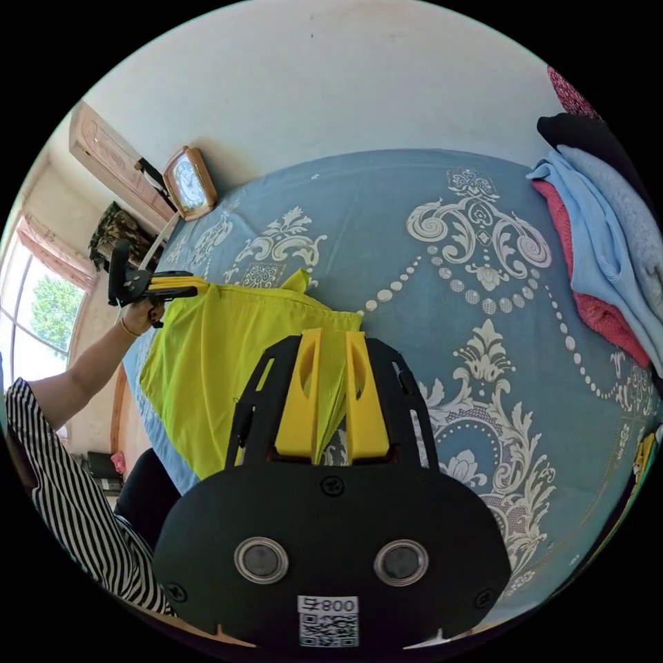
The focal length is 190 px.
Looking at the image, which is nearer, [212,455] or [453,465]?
[453,465]

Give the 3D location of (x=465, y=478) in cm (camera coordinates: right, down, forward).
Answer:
(13.8, 14.8, 13.8)

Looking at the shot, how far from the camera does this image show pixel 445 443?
0.527 ft

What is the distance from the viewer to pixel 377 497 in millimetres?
42

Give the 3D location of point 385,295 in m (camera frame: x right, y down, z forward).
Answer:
(0.069, -0.053, 0.244)

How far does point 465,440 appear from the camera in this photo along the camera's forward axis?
0.153m

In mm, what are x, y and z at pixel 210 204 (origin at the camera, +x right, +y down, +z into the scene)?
(-558, -599, 651)

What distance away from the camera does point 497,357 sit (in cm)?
16.7

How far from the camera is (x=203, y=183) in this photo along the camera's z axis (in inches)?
22.34

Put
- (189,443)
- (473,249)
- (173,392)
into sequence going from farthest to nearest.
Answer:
(173,392) > (189,443) > (473,249)

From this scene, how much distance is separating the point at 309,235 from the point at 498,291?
327 millimetres

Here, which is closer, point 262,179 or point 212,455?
point 212,455

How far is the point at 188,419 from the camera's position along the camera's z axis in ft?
0.958

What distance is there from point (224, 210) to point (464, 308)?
84.1cm

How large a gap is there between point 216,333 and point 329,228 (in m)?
0.289

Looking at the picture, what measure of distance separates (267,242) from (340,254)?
0.198 m

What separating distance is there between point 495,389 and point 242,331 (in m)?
0.364

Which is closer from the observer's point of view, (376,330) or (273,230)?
(376,330)

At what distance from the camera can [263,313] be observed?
0.956 feet

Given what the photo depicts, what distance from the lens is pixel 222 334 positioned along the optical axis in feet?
1.059

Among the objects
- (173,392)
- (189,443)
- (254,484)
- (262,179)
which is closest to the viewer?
(254,484)

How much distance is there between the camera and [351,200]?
1.100 feet

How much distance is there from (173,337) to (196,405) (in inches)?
8.57
